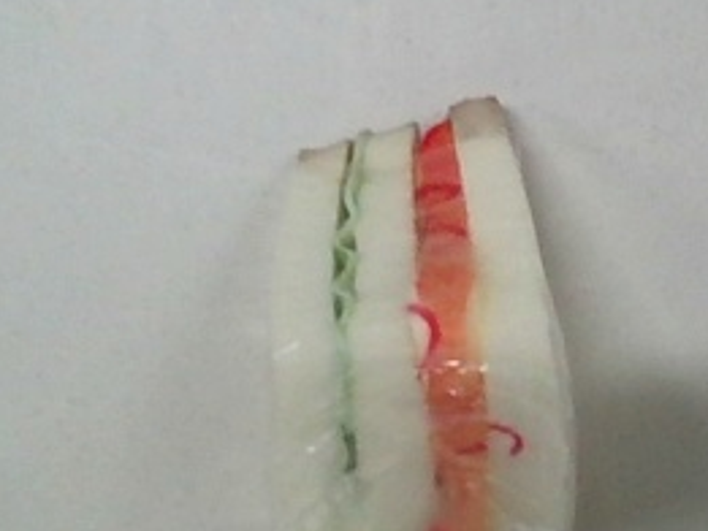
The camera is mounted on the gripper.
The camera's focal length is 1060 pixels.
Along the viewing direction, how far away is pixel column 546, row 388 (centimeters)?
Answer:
16.5
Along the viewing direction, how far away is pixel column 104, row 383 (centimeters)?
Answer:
24.4
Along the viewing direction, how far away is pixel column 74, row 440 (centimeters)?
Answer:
24.6
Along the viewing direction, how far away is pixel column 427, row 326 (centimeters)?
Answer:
17.2
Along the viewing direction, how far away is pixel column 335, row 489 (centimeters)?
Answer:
16.4
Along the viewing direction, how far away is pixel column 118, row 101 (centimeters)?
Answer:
24.1
